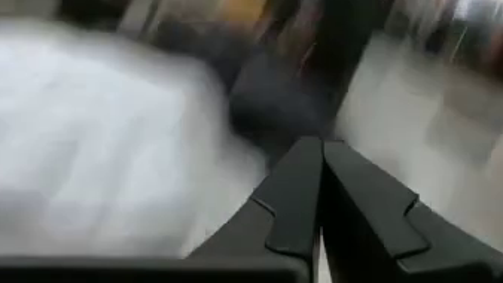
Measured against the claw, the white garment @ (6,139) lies left.
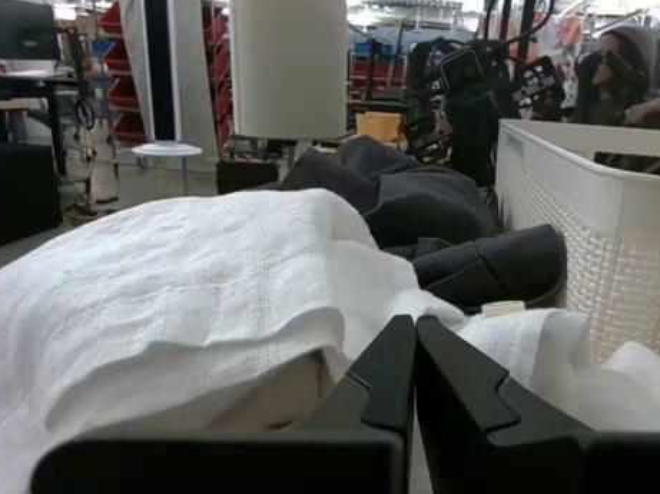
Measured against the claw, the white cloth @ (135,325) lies left.
